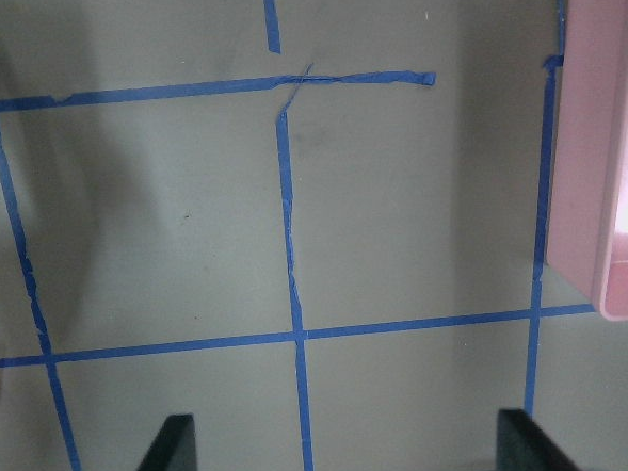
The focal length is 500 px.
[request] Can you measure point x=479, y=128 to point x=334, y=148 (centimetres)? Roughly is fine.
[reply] around 13 cm
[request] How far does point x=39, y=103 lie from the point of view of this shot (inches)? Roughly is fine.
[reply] around 16 in
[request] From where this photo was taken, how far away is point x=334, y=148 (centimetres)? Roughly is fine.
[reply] around 44 cm
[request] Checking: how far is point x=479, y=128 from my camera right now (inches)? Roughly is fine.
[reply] around 18 in
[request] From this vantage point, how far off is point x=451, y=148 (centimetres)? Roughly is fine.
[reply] around 45 cm
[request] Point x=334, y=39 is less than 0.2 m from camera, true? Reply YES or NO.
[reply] NO
